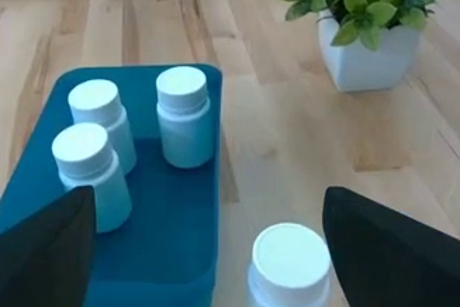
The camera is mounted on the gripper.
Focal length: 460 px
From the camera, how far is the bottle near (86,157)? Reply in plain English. The distance between the lens and the bottle near (86,157) is 27.6 cm.
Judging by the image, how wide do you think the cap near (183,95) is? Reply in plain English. Edge to edge, the cap near (183,95) spans 3.4 cm.
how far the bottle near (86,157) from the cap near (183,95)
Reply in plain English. The estimated distance from the cap near (183,95) to the bottle near (86,157) is 8.2 cm.
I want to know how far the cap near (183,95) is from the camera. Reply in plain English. The cap near (183,95) has a depth from the camera of 31.6 cm.
